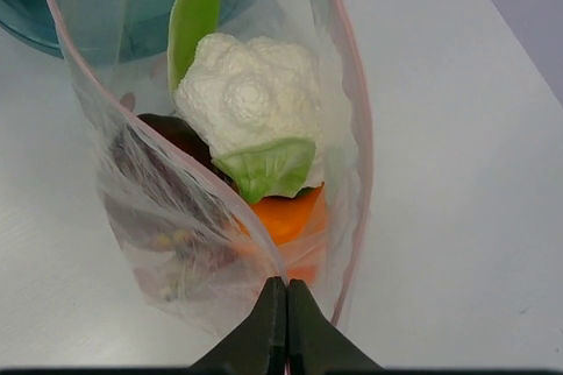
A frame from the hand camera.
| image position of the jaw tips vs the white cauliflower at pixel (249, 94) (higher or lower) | Lower. |
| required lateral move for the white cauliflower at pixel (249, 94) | Left. |
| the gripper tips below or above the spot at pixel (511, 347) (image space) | Above. |
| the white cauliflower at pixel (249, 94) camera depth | 22.5cm. |
